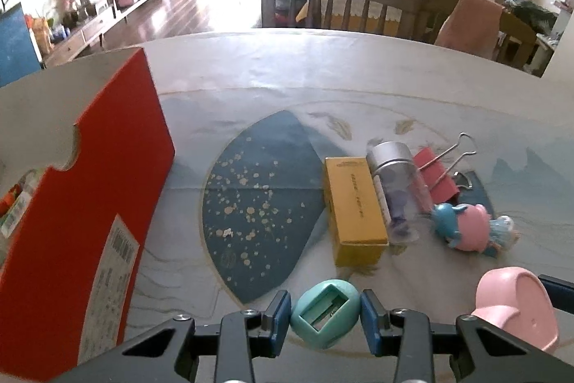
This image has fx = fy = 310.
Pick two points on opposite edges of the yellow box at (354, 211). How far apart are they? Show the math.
Actual size ≈ 7.8 cm
Opposite edges: (346, 156), (363, 267)
Size in pixels = √((363 - 346)² + (267 - 156)²) = 112 px
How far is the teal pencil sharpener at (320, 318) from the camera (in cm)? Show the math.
Actual size ≈ 3.2 cm
Opposite edges: (301, 338), (353, 285)
Size in pixels = √((353 - 301)² + (338 - 285)²) = 74 px
Depth = focal length × actual size / size in pixels = 310 × 3.2 / 74 = 13.4 cm
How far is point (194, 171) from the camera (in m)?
0.240
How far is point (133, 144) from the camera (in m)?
0.171
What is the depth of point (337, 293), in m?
0.136
